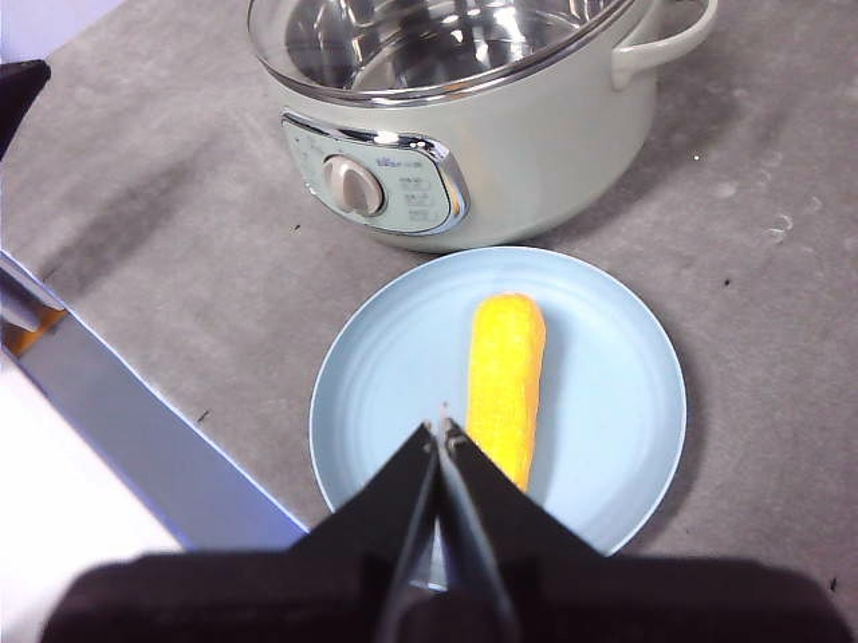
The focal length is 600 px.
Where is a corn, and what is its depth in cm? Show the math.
Position in the image: (507, 338)
Edges: (469, 386), (538, 393)
Size in pixels = √((538 − 469)² + (393 − 386)²) = 69 px
True size ≈ 3.7 cm
Distance from the camera = focal length × true size / size in pixels = 600 × 3.7 / 69 = 32.2 cm
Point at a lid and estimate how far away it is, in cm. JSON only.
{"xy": [377, 52], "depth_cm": 45.8}
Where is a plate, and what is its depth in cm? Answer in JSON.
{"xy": [611, 389], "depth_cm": 33.0}
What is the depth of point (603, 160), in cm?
35.5
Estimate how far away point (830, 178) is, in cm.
37.9
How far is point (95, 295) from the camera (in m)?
0.47
